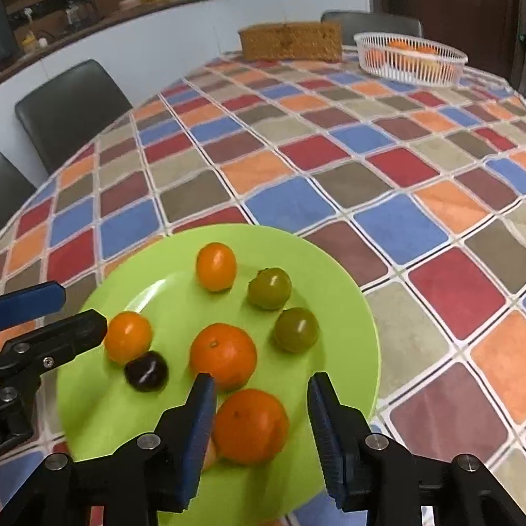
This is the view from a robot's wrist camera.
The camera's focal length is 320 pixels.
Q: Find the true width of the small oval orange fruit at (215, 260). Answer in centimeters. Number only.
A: 2.9
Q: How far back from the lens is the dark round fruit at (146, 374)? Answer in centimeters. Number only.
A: 18.3
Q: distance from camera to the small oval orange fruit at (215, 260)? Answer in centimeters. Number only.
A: 21.9
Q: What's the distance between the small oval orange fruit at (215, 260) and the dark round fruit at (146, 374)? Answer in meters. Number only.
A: 0.090
